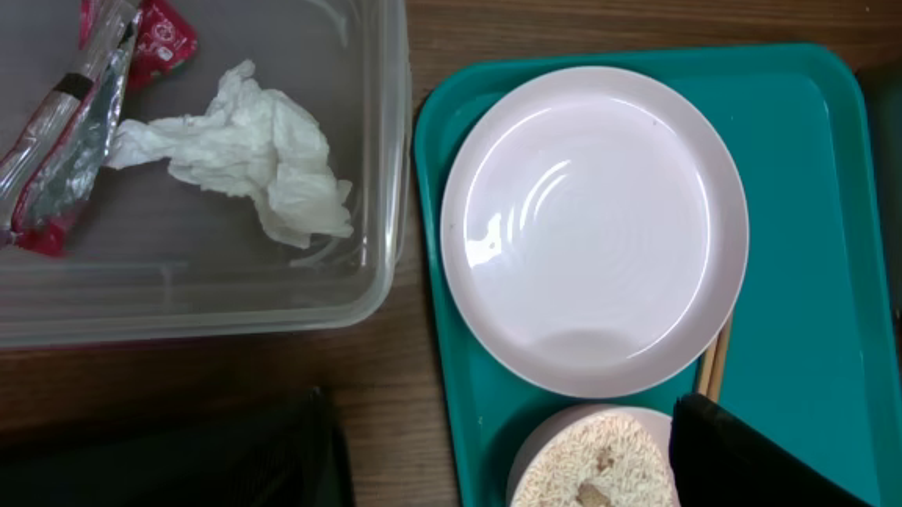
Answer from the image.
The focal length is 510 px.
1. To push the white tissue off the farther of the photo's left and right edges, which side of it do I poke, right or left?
Left.
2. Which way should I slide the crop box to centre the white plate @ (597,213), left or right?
Right.
